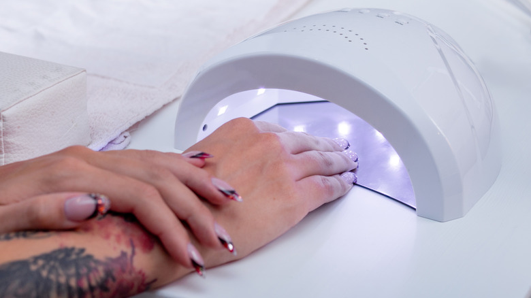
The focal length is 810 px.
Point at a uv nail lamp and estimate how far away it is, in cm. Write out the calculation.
Pixel: (363, 101)
Opposite edges: (210, 60), (496, 139)
Size in pixels = √((496 - 210)² + (139 - 60)²) = 297 px
Real size ≈ 20.0 cm
Distance = focal length · real size / size in pixels = 810 · 20.0 / 297 = 54.5 cm
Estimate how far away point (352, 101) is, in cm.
52.7
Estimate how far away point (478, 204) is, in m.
0.558
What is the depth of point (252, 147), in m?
0.533
